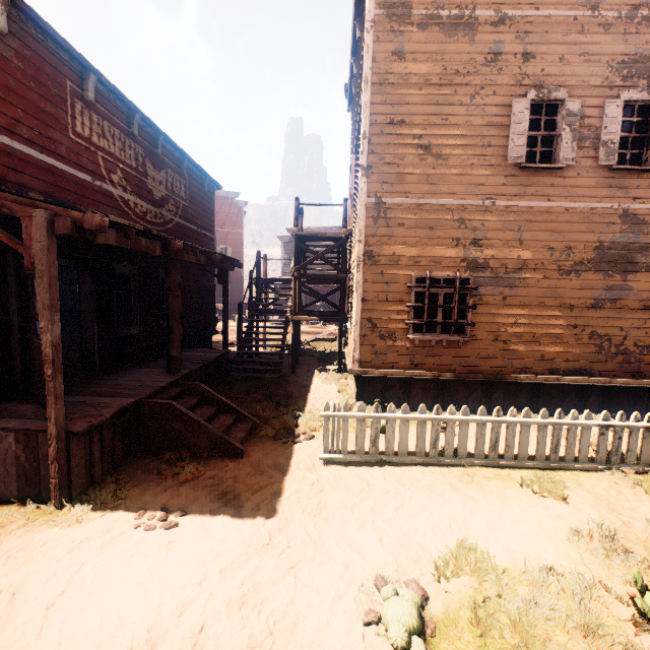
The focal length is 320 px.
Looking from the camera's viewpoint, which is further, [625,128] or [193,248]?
[625,128]

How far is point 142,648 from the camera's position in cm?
253

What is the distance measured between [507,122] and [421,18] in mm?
2935

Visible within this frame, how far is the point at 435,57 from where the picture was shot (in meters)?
7.22

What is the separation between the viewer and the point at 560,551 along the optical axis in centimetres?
361

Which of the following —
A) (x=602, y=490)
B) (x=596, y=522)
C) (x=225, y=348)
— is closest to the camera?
(x=596, y=522)

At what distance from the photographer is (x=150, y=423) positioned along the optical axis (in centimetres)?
554

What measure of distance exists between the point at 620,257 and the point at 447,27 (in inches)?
254

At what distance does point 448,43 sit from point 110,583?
1071 centimetres

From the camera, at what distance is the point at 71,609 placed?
9.25ft

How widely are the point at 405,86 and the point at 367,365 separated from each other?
6405 millimetres

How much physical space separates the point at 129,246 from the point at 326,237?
696 cm

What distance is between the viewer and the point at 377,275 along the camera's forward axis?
7723mm

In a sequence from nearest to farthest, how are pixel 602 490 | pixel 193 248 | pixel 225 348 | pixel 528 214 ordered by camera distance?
pixel 602 490 < pixel 193 248 < pixel 528 214 < pixel 225 348

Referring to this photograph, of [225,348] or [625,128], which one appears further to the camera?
[625,128]

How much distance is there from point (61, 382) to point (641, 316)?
36.9 ft

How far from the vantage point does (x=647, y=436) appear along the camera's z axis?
211 inches

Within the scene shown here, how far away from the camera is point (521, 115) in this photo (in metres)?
7.21

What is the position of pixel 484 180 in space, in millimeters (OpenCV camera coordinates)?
(3655, -3307, 7426)

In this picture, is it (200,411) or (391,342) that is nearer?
(200,411)

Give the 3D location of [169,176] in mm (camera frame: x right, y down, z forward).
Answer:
(-4748, -4532, 9898)

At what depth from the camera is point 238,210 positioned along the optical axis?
112 ft

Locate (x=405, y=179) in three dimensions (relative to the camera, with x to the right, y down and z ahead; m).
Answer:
(1.86, -3.35, 7.48)
